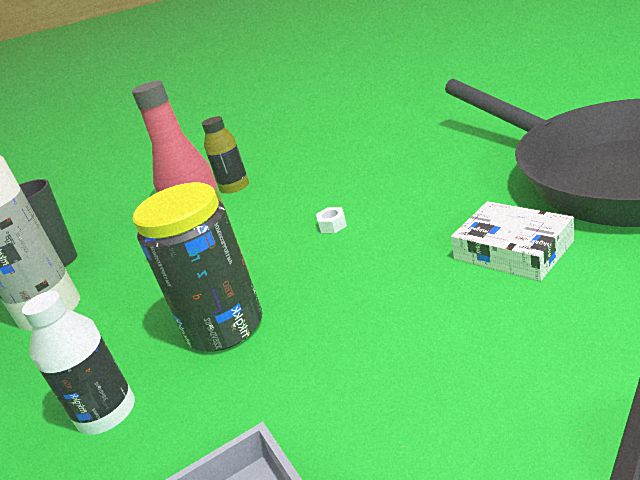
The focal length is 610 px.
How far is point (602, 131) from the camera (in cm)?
74.1
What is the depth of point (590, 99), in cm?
86.6
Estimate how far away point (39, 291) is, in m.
0.68
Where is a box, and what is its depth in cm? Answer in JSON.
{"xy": [514, 239], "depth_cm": 57.4}
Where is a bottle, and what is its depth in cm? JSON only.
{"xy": [77, 365], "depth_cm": 49.4}
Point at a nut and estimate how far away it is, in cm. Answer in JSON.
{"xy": [331, 220], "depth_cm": 71.4}
